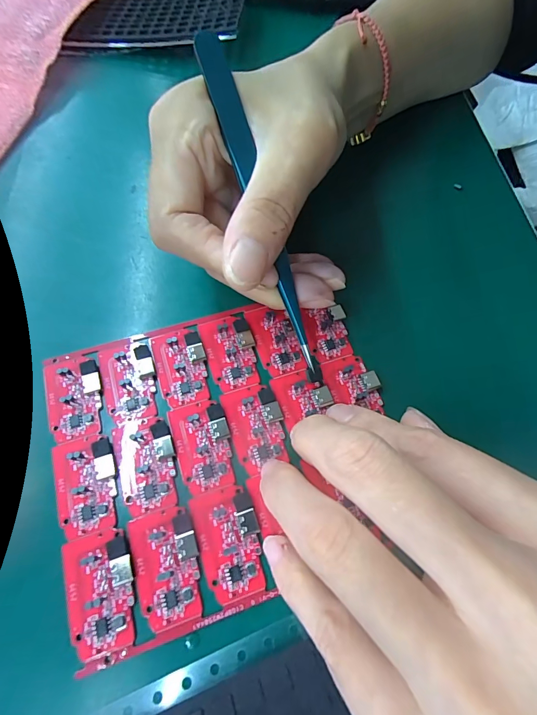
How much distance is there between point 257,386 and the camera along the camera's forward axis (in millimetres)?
160

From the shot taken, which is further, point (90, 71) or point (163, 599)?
point (90, 71)

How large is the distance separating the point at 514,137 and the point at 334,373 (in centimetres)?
83.9

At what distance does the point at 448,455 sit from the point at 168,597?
10.1cm

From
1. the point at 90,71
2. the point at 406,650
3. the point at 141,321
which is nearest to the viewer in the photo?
the point at 406,650

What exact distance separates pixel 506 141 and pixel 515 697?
92.3 centimetres

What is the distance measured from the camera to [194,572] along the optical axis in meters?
0.128

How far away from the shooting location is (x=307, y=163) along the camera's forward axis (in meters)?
0.129

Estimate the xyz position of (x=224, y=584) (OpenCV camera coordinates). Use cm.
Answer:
(-1.5, 7.7, 12.7)

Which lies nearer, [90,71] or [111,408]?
[111,408]

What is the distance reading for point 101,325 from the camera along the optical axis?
0.170 meters

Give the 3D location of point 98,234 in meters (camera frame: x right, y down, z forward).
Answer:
(-0.088, -0.064, 0.194)

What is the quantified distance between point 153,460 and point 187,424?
0.061 ft

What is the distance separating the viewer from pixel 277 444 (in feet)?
0.489

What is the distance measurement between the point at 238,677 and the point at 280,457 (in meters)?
0.069

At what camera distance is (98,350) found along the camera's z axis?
164mm

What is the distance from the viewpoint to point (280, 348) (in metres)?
0.168

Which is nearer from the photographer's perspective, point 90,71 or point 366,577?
point 366,577

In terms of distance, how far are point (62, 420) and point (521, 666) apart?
0.155 metres

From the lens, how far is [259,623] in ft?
0.407

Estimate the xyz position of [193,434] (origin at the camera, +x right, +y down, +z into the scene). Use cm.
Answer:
(-3.0, 3.1, 14.9)

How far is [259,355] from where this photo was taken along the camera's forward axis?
0.546 ft

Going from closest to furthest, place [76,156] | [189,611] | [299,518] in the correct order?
[299,518] < [189,611] < [76,156]
